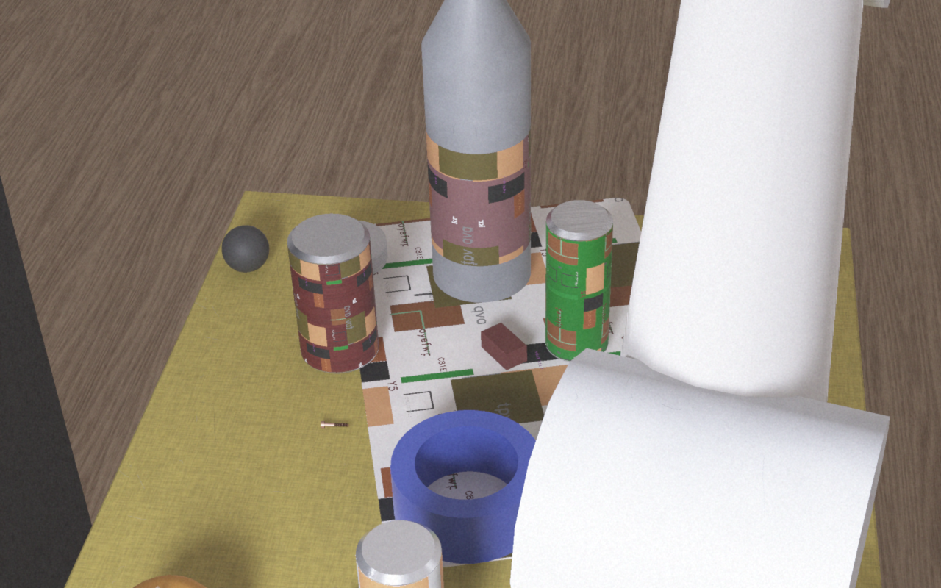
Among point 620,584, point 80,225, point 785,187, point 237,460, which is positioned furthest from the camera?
point 80,225

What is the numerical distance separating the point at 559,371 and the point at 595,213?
0.142 meters

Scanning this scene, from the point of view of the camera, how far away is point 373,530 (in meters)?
0.944

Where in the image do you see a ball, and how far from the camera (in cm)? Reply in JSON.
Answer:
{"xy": [245, 248], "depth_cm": 134.7}

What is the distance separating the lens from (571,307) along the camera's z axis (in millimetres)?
1222

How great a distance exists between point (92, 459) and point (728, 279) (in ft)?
6.974

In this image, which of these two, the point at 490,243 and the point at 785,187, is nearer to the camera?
the point at 785,187

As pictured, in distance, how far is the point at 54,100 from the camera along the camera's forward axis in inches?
136.60

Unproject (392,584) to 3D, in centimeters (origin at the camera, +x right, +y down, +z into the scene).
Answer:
(-4.7, 17.5, 91.4)

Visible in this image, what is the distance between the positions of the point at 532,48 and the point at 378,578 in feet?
9.170

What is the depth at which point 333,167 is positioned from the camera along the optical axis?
3.221 m

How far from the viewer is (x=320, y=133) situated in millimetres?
3330

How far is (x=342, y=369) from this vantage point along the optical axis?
1253mm

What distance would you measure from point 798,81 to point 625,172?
2.571 meters

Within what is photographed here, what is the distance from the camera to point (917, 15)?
3.679 metres

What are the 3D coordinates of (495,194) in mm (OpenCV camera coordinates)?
(20, -83, 1261)

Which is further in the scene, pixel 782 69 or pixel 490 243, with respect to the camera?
pixel 490 243

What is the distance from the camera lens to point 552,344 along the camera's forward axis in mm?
1259
